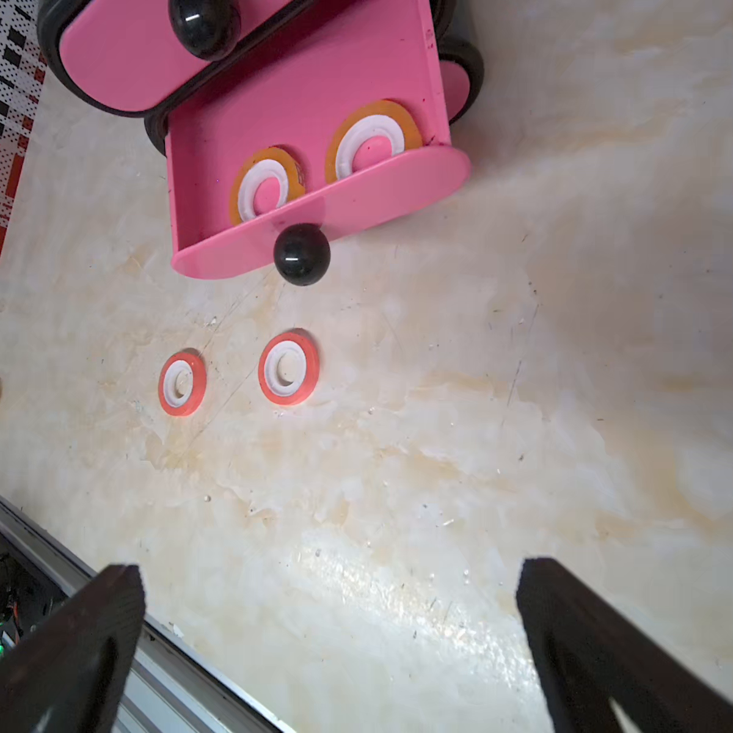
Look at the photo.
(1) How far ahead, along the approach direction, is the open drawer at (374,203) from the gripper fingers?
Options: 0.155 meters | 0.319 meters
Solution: 0.155 meters
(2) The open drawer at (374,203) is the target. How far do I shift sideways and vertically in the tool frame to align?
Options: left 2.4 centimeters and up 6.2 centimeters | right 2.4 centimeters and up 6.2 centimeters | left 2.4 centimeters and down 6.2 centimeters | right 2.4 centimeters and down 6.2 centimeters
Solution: right 2.4 centimeters and up 6.2 centimeters
